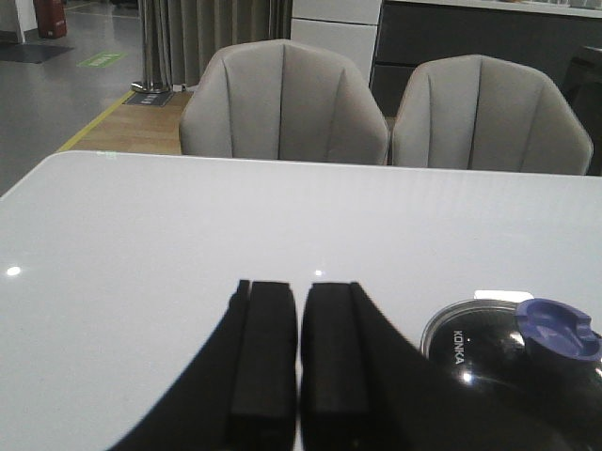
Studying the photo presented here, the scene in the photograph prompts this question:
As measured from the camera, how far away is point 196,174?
801mm

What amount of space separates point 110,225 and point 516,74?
3.332 ft

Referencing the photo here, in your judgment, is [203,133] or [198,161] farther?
[203,133]

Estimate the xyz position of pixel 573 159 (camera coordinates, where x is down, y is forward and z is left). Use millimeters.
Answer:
(-107, 1092, -637)

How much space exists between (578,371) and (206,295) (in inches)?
14.31

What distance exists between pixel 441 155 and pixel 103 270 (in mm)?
887

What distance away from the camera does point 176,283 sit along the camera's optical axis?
540mm

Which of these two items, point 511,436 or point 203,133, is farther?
point 203,133

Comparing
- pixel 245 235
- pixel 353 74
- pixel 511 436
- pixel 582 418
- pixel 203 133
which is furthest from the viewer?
pixel 353 74

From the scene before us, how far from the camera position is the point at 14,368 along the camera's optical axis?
0.417 m

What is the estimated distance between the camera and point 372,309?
10.2 centimetres

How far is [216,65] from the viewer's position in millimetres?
1068

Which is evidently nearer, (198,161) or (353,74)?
(198,161)

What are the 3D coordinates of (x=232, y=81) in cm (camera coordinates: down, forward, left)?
(-28.6, 107.2, 16.0)

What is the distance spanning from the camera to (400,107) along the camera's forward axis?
43.89 inches

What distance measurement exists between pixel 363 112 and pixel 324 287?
3.283 ft

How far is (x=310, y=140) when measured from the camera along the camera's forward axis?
114.1 cm

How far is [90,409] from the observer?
1.272 ft

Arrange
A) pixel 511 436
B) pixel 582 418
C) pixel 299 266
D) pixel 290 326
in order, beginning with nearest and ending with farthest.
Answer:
pixel 511 436
pixel 290 326
pixel 582 418
pixel 299 266

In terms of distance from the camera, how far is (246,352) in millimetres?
86

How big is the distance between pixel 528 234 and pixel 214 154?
668 millimetres

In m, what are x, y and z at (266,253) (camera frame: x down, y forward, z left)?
(0.064, 0.610, 0.046)

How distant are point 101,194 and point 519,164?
0.976 metres
